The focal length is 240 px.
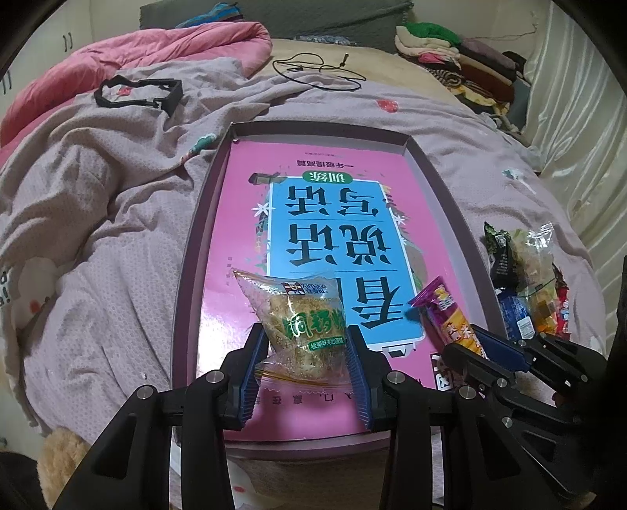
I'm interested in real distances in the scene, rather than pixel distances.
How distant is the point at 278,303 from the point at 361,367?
0.047m

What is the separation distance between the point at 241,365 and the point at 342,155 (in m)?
0.245

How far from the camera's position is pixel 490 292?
0.155 metres

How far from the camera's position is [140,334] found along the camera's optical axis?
5.47 inches

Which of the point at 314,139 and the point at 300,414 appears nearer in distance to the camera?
the point at 300,414

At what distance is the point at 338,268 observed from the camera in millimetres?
182

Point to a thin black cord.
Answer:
(318, 69)

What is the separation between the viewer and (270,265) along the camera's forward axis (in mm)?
178

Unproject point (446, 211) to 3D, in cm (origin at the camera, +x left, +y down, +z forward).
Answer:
(-13.8, -5.7, 20.9)

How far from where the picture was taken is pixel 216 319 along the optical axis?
0.500ft

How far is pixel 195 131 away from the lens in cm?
23.3

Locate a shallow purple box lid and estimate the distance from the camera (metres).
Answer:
(204,220), 0.176 metres

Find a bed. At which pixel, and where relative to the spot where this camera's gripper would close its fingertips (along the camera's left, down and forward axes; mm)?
(431, 130), offset (-215, -276, 201)

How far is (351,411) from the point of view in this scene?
13.1 centimetres

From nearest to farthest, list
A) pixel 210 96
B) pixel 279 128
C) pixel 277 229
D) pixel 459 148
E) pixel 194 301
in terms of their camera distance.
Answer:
pixel 194 301 < pixel 277 229 < pixel 279 128 < pixel 210 96 < pixel 459 148

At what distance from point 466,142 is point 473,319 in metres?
0.373

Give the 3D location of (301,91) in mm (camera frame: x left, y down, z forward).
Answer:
(14, -337, 373)

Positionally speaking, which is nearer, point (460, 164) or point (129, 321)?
point (129, 321)

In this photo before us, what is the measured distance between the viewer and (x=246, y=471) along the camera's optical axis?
11.1 centimetres

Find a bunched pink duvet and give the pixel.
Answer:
[157, 51]

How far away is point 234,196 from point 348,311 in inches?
5.61
